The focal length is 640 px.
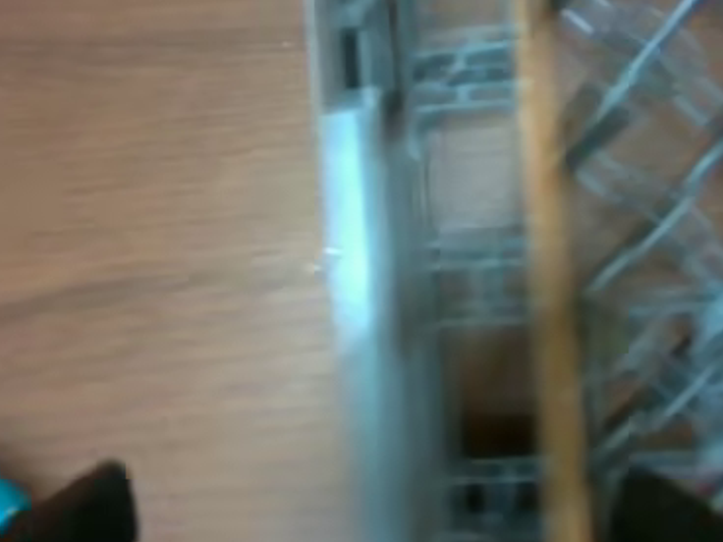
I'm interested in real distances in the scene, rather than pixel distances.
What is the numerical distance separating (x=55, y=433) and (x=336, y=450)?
0.118 metres

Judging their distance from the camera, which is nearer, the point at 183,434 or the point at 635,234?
the point at 635,234

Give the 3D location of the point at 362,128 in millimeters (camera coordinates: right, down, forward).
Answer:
(0, -30, 134)

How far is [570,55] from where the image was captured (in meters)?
0.217

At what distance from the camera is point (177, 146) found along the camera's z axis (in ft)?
0.823

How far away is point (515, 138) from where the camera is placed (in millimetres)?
221

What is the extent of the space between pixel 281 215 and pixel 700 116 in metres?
0.151

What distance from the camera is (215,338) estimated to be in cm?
25.0

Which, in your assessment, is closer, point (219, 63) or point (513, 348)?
point (513, 348)

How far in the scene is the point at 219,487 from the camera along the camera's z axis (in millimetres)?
251

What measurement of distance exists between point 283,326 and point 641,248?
131mm

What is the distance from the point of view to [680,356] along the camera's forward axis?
0.211 metres

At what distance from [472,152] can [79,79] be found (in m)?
0.161

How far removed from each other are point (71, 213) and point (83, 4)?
0.276ft

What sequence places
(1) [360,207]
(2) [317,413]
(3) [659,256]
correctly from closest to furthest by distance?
(1) [360,207], (3) [659,256], (2) [317,413]

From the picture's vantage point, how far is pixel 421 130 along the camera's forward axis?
222mm

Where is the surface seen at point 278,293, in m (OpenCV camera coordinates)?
(-0.032, 0.009, 0.245)

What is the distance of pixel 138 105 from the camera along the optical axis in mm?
253

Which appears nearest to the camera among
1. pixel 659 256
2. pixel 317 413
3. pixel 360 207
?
pixel 360 207

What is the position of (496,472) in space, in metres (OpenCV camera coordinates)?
(0.047, 0.069, 0.219)

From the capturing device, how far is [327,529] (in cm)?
24.4

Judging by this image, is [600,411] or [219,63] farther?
[219,63]

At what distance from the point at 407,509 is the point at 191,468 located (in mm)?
142
